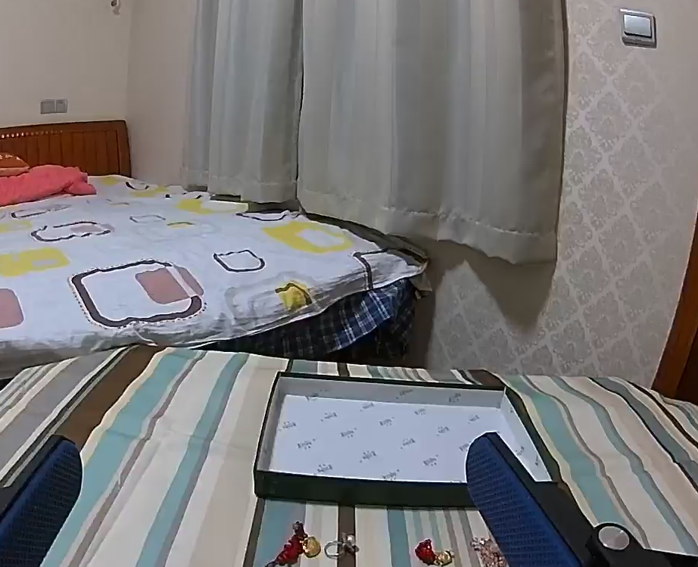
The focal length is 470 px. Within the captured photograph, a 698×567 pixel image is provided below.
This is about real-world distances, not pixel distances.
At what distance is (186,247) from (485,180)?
2.489 ft

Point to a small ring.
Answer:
(335, 546)

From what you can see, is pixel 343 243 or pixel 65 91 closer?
pixel 343 243

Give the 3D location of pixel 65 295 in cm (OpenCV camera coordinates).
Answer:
(-53.4, 1.8, 76.9)

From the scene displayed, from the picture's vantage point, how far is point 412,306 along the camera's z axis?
1376 mm

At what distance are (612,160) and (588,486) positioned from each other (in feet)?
2.535

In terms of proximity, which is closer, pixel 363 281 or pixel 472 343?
pixel 363 281

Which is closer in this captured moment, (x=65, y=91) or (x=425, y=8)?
(x=425, y=8)

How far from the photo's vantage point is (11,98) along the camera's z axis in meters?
2.007

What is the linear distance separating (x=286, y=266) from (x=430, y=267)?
1.462 ft

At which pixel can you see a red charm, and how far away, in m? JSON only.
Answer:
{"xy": [293, 546], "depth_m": 0.364}

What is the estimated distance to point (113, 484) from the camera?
0.401 m

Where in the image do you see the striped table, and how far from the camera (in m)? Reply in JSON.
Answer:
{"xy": [138, 425], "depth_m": 0.503}

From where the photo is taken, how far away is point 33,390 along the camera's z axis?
53.4cm

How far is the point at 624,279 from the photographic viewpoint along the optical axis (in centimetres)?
97.0

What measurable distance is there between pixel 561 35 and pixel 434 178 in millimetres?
520

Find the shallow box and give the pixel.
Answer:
(267,463)

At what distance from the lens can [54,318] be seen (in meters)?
0.693

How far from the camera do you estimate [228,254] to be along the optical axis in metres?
1.112

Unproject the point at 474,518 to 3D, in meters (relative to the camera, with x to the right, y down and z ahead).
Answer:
(0.138, 0.237, 0.428)

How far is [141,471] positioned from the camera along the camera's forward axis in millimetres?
430
